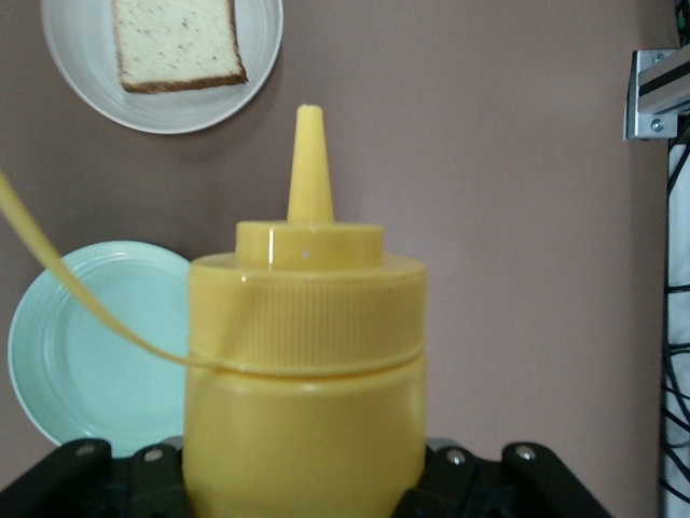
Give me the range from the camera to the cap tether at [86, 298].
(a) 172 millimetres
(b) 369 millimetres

(b) 369 millimetres

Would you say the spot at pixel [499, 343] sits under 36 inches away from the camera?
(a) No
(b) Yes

(b) Yes

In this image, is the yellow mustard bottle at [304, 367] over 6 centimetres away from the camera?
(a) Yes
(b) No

(a) Yes

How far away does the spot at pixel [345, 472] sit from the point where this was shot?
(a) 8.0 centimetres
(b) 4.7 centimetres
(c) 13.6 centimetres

(a) 8.0 centimetres

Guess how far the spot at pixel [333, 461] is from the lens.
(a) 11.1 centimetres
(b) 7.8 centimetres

(b) 7.8 centimetres

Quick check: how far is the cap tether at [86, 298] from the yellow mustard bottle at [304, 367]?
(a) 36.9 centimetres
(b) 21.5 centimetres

(a) 36.9 centimetres

